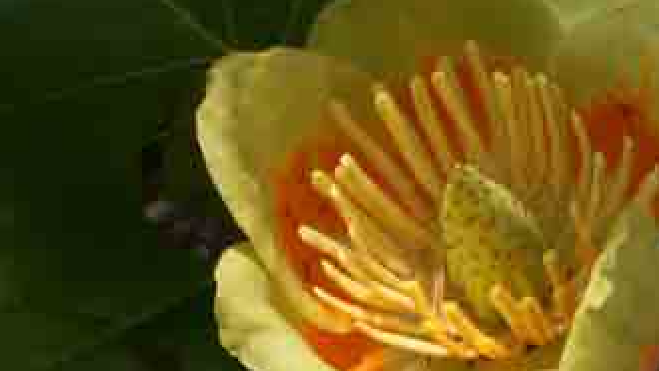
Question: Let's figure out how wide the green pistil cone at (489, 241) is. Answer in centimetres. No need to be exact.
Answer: 1 centimetre.

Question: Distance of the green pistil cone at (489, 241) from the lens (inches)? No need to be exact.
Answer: 11 inches.

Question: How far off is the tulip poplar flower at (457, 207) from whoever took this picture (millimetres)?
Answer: 266 millimetres.

